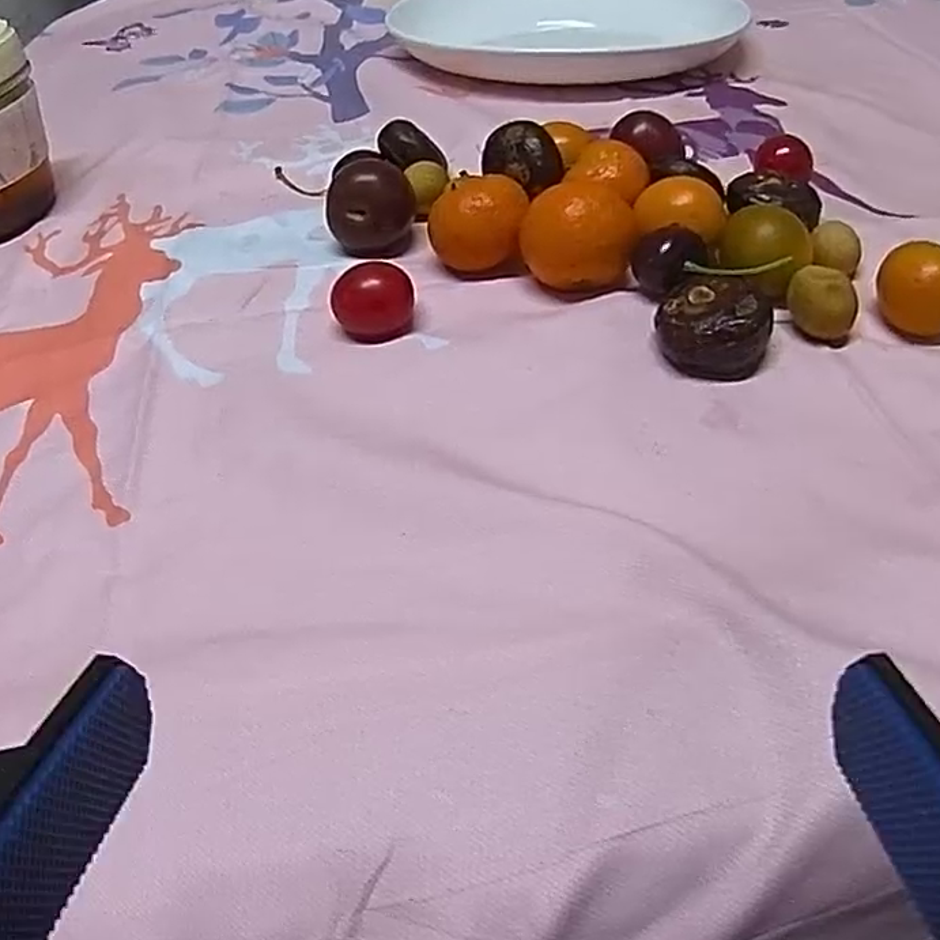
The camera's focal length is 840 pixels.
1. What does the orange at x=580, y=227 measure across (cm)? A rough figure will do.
Roughly 4 cm
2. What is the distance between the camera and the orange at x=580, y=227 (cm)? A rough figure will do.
Roughly 30 cm
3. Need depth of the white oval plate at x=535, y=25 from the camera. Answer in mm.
Roughly 582 mm
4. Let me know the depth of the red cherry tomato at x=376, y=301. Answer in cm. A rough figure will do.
Roughly 30 cm
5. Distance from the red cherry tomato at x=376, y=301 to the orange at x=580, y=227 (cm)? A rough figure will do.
Roughly 8 cm
